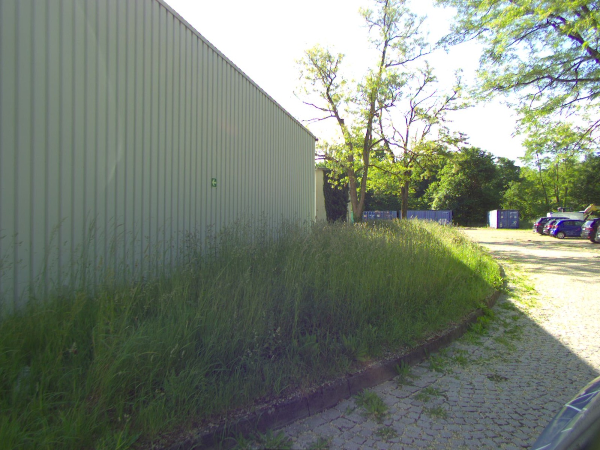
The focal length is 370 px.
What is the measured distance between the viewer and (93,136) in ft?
17.1

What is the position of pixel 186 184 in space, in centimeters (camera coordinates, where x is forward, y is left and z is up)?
(720, 225, 77)

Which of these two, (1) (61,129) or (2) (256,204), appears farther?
(2) (256,204)

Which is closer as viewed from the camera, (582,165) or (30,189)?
(30,189)

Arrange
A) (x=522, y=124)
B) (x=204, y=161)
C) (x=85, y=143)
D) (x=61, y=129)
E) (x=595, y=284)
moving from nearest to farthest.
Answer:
(x=61, y=129) < (x=85, y=143) < (x=204, y=161) < (x=595, y=284) < (x=522, y=124)

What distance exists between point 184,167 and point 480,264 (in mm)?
7993

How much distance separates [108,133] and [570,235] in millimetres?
35759

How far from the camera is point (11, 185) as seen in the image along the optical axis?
4.23m

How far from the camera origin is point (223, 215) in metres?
8.45

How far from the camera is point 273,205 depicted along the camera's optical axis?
10.9 meters

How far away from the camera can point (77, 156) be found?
500 cm

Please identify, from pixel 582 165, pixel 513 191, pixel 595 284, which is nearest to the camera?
pixel 595 284

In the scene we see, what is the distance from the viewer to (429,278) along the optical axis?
6.29 meters

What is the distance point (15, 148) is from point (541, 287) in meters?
10.3

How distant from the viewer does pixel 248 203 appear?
9.56 meters

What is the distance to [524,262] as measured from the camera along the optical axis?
14.2 m

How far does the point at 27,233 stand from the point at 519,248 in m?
22.0

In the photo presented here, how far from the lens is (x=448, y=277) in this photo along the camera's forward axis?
726 cm

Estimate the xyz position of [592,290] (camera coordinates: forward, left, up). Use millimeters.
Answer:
(8406, -6250, -1342)

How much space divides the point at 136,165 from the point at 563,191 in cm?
6877

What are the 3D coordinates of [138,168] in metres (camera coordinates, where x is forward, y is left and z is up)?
(6.05, 2.70, 0.90)

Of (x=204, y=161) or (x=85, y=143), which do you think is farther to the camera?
(x=204, y=161)

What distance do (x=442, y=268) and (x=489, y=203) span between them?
225 feet
